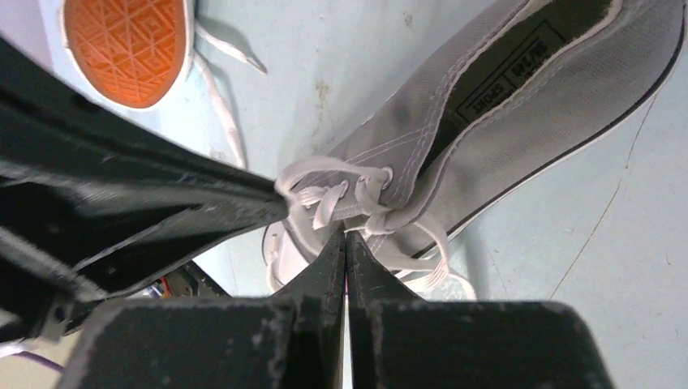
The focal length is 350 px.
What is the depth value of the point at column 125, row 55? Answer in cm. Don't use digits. Twenty-eight centimetres
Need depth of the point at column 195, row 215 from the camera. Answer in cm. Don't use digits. Fourteen centimetres
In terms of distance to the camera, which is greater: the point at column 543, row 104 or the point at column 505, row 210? The point at column 505, row 210
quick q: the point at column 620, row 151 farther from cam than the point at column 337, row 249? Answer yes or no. Yes
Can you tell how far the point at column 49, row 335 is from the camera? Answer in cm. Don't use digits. Twelve centimetres
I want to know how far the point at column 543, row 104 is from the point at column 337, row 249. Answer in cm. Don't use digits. Nine centimetres
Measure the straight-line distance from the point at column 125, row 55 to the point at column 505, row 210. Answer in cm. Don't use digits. Thirty centimetres
